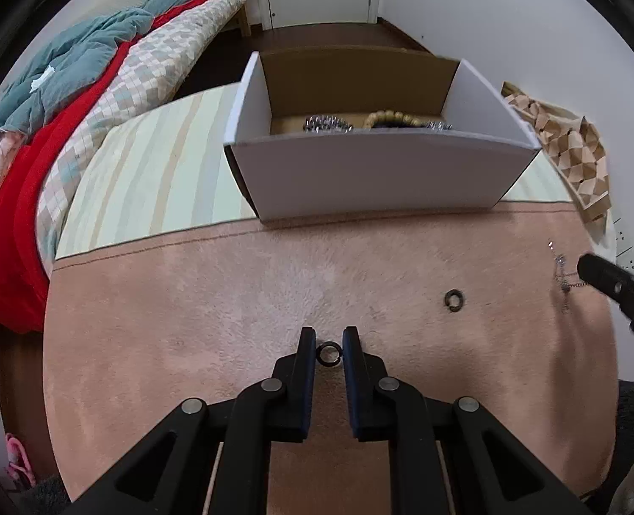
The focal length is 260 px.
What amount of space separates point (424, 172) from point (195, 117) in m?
0.241

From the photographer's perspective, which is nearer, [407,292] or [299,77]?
[407,292]

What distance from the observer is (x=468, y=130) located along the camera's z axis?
6.95 inches

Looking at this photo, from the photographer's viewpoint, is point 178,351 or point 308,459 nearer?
point 308,459

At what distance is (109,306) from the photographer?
0.492ft

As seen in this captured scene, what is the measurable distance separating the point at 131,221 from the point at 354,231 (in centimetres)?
18.4

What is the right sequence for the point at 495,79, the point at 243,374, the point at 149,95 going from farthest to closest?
1. the point at 495,79
2. the point at 149,95
3. the point at 243,374

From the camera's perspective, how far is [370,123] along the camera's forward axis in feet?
0.652

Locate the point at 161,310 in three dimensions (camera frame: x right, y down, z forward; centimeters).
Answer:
(-10.4, 3.4, 14.8)

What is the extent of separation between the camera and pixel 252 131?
140 millimetres

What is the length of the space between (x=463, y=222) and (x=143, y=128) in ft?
1.150

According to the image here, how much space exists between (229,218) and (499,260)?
19.5 centimetres

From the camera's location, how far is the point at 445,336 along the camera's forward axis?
135 mm

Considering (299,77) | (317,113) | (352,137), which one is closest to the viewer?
(352,137)

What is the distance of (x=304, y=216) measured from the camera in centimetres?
16.9

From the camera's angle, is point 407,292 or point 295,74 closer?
point 407,292

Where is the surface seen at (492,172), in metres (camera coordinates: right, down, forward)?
(0.109, -0.055, 0.129)

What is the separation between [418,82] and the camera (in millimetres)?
180

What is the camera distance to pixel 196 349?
138 mm

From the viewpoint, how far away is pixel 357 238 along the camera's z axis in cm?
16.2

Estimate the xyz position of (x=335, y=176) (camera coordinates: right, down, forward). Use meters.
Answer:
(0.009, -0.043, 0.133)

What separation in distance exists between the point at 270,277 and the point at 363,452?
116 millimetres

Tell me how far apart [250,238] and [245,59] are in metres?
1.618
